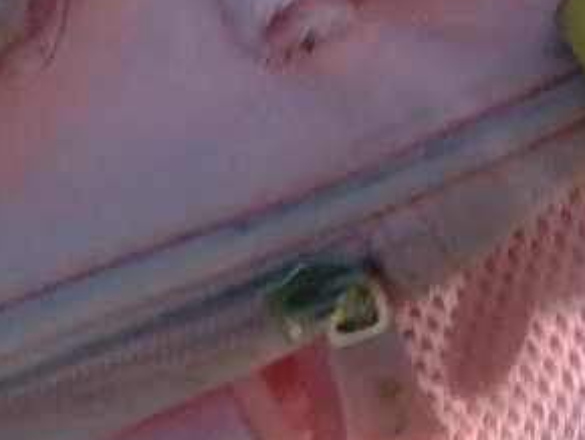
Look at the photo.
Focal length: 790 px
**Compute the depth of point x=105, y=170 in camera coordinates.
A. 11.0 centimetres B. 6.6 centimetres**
A

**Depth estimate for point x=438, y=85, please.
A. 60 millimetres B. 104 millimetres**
B

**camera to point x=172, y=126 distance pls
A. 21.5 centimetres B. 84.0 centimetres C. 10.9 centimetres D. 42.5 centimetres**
C

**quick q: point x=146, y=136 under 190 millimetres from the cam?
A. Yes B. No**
A

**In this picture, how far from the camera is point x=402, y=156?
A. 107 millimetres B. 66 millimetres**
A

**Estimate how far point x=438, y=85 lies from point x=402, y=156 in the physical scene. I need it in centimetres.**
1.0 centimetres

